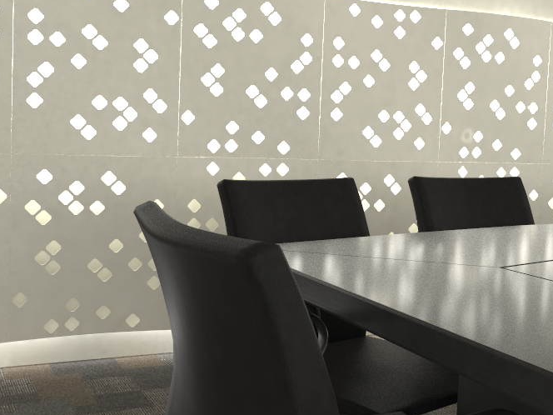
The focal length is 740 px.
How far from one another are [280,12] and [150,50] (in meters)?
0.53

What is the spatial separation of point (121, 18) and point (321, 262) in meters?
1.68

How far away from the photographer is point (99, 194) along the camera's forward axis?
2.58 metres

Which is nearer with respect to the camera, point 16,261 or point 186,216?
point 16,261

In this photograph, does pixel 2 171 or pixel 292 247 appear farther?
pixel 2 171

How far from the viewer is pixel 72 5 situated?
2489mm

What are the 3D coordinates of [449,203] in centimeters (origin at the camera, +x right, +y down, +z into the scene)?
(48, -1, 208)

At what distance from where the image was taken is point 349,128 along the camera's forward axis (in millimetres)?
3018

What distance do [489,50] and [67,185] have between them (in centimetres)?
193

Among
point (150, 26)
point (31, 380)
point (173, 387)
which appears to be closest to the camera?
point (173, 387)

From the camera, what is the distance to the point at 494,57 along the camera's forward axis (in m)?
3.31

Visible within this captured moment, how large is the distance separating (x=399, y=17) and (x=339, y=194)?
5.18 feet

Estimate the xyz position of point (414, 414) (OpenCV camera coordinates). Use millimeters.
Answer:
(243, 366, 1344)

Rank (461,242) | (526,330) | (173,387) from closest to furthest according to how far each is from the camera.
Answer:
(526,330) < (173,387) < (461,242)

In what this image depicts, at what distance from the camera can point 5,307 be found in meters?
2.49

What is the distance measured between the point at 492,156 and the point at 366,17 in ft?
2.95

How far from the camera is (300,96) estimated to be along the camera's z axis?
298cm

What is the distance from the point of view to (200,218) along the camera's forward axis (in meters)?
2.78

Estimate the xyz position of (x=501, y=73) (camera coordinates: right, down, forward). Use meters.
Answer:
(1.00, -0.60, 3.34)

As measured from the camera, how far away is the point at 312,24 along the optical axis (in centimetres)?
290

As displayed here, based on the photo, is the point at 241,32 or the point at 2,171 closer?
the point at 2,171

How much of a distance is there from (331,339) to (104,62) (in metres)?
1.34

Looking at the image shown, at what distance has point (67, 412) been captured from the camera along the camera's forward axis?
2.21 meters
